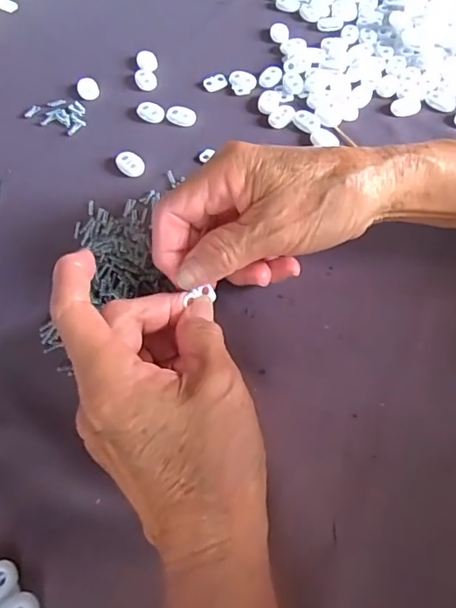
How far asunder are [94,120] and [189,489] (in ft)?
0.929

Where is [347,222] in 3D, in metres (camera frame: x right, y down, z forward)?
(0.059, -0.041, 0.247)

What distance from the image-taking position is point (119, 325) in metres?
0.245

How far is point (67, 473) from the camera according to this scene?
0.264 meters

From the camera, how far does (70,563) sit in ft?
0.822

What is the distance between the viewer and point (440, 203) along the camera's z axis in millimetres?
262

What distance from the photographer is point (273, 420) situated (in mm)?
270

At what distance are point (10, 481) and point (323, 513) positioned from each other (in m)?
0.148

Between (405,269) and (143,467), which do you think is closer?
(143,467)

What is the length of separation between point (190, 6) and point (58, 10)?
0.125 m

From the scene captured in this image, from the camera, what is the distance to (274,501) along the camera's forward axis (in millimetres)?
253

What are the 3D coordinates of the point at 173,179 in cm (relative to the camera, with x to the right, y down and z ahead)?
(-3.7, -8.8, 34.7)

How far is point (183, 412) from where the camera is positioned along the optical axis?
0.214 m

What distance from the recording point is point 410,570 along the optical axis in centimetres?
24.7

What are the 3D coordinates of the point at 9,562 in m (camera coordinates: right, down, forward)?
(-0.095, 0.110, 0.251)

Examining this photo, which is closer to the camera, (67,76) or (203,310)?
(203,310)

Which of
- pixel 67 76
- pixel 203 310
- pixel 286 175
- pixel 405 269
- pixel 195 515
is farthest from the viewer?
pixel 67 76

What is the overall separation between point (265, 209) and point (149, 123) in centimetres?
17.5

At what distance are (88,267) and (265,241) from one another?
0.279 feet

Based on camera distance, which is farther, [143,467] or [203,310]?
[203,310]

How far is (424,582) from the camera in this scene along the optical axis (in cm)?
24.6

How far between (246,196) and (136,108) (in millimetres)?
181

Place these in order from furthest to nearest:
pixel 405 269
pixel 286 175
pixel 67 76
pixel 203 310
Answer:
pixel 67 76, pixel 405 269, pixel 203 310, pixel 286 175
